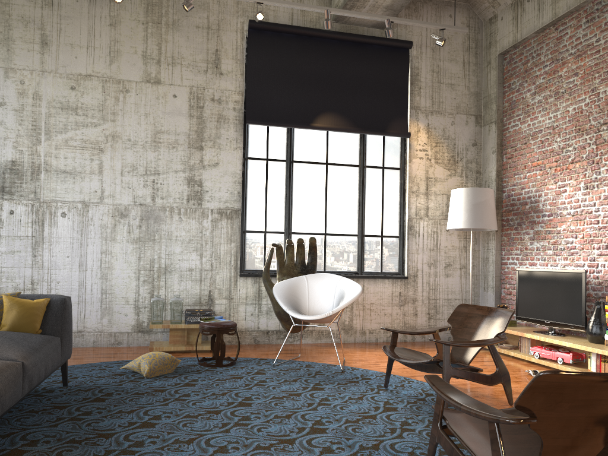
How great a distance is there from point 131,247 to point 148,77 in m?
2.28

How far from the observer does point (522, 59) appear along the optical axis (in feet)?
24.7

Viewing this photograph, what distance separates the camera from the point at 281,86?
747cm

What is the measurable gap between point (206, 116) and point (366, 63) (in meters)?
2.48

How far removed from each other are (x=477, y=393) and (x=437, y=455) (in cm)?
175

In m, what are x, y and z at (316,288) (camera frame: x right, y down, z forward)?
(0.15, 0.53, 6.34)

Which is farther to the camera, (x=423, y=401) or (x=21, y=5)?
(x=21, y=5)

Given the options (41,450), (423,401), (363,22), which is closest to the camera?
(41,450)

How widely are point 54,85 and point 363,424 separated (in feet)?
18.8

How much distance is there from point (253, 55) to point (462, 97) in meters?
3.30

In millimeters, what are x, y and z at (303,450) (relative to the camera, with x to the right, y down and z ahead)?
(-6, 1276, 3270)

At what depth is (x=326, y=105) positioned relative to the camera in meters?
7.62

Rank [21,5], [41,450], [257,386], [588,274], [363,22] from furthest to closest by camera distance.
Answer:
[363,22]
[21,5]
[588,274]
[257,386]
[41,450]

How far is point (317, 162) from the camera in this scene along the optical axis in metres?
7.69

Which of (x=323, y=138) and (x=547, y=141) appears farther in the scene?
(x=323, y=138)

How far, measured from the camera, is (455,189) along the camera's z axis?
743cm

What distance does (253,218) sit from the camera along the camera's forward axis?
7.45 m

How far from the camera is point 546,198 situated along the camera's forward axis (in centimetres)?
697

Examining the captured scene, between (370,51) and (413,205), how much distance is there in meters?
2.37

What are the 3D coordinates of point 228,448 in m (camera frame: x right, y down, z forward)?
(-0.47, 1.27, 3.27)

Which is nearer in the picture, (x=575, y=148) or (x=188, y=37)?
(x=575, y=148)

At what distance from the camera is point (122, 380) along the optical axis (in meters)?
5.00

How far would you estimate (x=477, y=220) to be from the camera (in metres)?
7.19
